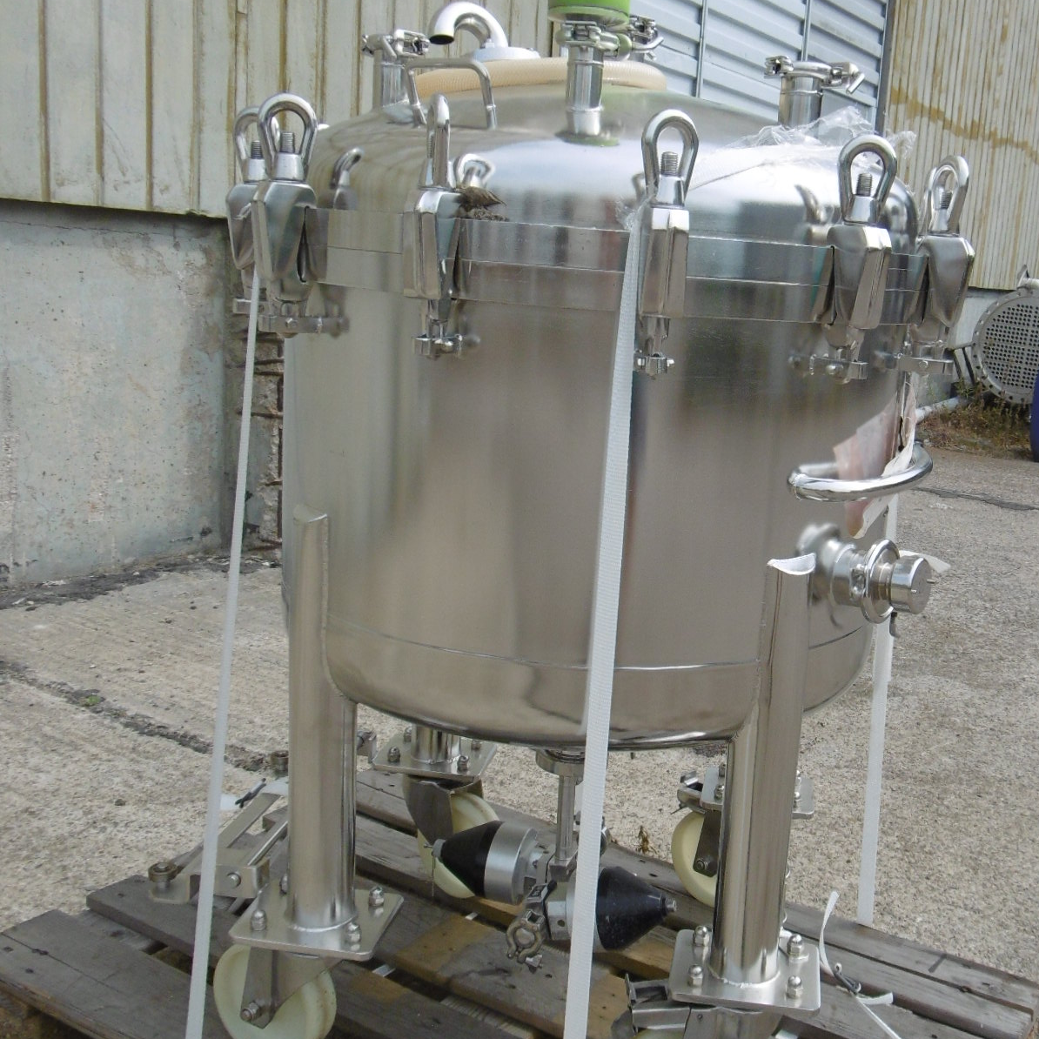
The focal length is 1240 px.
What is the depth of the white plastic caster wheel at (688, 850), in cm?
187.3
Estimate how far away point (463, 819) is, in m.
1.819
